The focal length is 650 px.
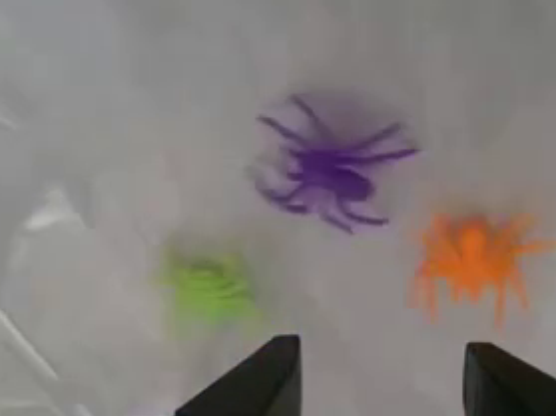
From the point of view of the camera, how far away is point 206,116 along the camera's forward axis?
0.492ft

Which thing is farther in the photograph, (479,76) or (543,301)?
(543,301)

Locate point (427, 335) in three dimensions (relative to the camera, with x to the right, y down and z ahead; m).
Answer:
(0.041, 0.035, 0.171)

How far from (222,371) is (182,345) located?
0.050 feet

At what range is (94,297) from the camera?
0.20m

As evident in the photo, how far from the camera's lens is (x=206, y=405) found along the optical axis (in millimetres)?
78

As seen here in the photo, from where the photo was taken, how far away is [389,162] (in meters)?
0.14

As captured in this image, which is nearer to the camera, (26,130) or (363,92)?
(363,92)

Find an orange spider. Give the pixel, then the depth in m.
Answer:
[473, 257], 0.153 m

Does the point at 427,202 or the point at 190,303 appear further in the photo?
the point at 190,303

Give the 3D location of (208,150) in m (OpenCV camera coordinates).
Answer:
(-0.016, -0.013, 0.155)

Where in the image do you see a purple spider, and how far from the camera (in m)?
[329,162], 0.148 m

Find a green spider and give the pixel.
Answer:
(204, 283)

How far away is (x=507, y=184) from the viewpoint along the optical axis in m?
0.14

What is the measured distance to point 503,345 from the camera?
166 mm

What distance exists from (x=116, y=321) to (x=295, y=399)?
0.12 metres

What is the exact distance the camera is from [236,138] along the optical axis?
151 millimetres

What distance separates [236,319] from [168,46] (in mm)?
80

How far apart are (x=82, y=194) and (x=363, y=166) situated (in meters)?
0.07

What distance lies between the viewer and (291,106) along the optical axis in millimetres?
143
